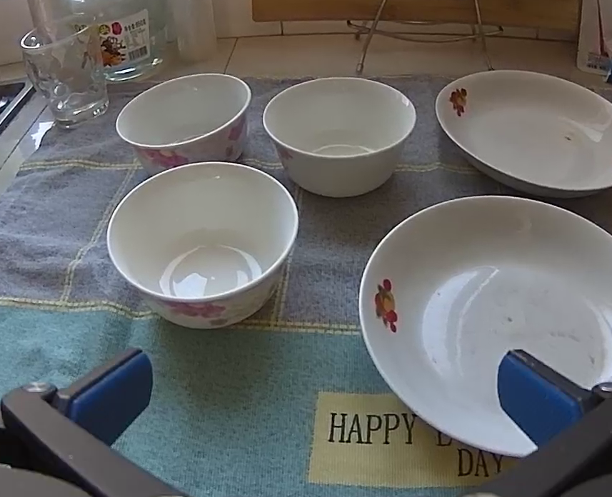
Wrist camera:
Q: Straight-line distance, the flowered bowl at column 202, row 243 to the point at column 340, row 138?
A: Looks like 15.5 cm.
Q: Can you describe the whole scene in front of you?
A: Several white bowls and shallow dishes with floral decorations sit on a grey and teal cloth with yellow lines. Behind them are a clear glass, a clear container with a label, and the legs of a wire stand below a wooden board. My two blue-tipped gripper fingers reach in at the bottom corners.
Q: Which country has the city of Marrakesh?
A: Morocco
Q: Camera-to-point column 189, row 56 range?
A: Its depth is about 58.3 cm.
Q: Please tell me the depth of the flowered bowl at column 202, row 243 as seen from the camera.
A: Estimated at 34.1 cm.
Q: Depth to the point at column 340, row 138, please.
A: Maybe 42.8 cm.
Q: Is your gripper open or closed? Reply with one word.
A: Open
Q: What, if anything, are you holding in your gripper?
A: I'm not holding anything.
